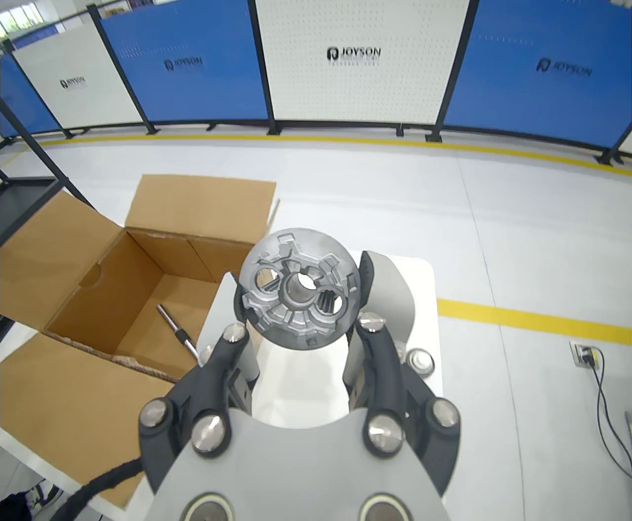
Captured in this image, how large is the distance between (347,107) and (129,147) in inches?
87.41

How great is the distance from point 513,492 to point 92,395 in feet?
3.845

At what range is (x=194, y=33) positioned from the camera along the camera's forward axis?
182.4 cm

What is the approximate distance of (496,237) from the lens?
1.351m

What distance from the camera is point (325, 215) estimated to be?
156.5cm

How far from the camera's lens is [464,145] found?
6.397ft

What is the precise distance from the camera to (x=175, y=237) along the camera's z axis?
0.441 m

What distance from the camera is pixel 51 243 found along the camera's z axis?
38.1 centimetres

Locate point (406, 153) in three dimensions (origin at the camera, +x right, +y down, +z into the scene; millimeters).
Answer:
(824, -916, 1924)

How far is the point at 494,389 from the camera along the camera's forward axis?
89.2 centimetres

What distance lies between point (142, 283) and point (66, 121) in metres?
3.695

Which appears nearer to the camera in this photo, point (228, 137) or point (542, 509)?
point (542, 509)

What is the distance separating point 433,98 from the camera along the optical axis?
1840 millimetres

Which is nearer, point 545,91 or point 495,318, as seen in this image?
point 495,318

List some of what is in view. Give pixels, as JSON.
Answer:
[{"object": "gear wheel", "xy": [298, 288]}]

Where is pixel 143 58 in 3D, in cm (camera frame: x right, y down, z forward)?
(-148.8, -191.1, 202.1)

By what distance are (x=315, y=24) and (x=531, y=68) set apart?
5.260 feet

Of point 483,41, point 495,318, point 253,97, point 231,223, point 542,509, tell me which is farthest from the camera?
point 253,97
